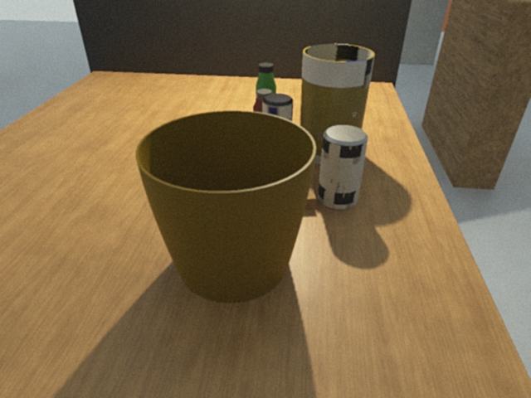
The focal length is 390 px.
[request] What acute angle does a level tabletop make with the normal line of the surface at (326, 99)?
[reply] 1°
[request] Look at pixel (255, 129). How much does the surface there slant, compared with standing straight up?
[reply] 4°
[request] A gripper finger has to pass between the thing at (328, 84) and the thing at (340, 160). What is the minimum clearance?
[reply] 79 mm
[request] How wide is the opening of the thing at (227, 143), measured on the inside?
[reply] 191 mm
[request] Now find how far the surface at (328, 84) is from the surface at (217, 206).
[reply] 389 mm
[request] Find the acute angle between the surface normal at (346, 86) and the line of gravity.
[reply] 90°
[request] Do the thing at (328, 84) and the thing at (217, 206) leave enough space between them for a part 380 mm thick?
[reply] No
